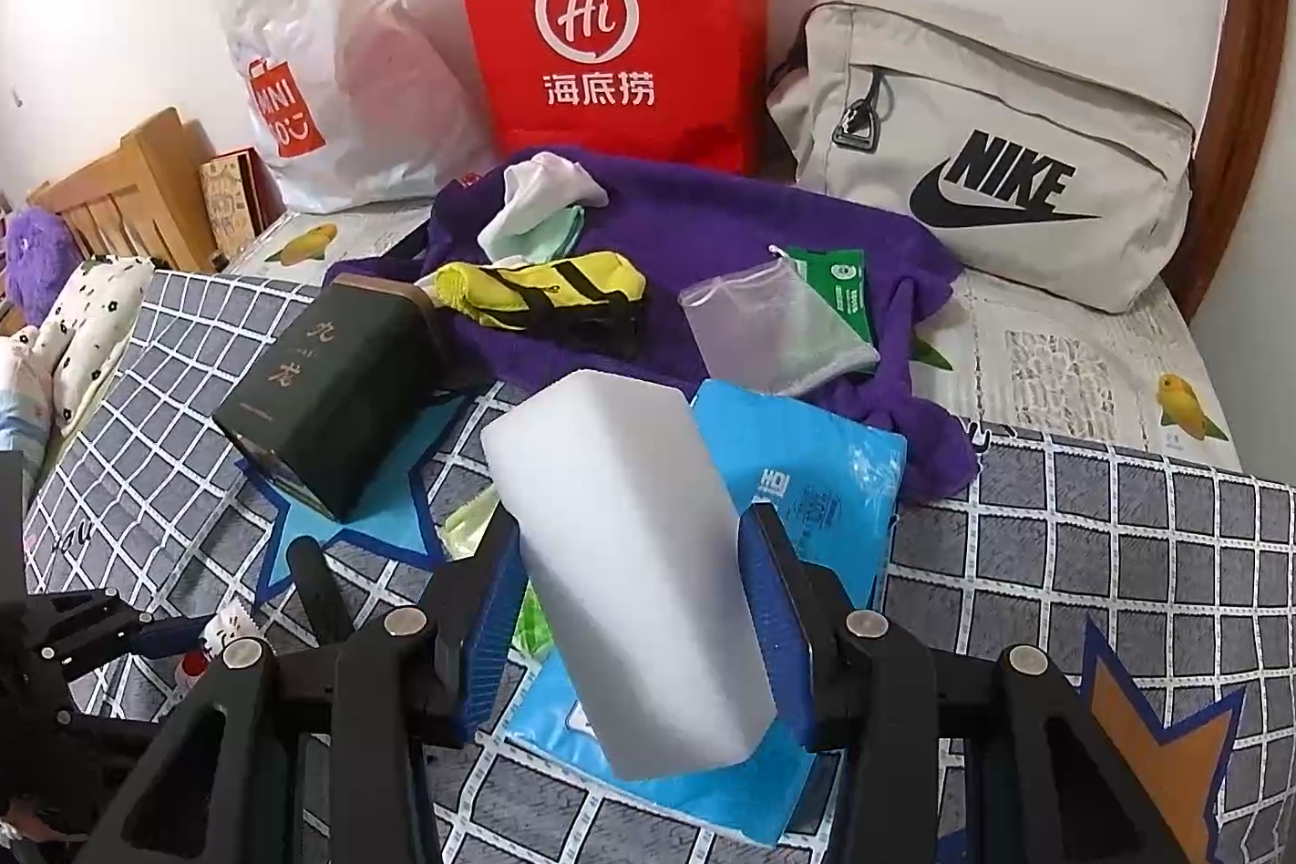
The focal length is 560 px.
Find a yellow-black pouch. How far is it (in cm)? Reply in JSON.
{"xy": [543, 290], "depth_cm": 28.1}
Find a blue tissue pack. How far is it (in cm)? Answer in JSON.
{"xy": [817, 473], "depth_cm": 18.6}
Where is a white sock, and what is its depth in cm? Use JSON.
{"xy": [534, 199], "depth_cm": 37.6}
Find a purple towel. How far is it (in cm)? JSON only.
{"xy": [716, 226], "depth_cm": 39.7}
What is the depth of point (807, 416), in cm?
20.4
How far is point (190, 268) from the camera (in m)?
0.790
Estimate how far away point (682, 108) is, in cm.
39.2
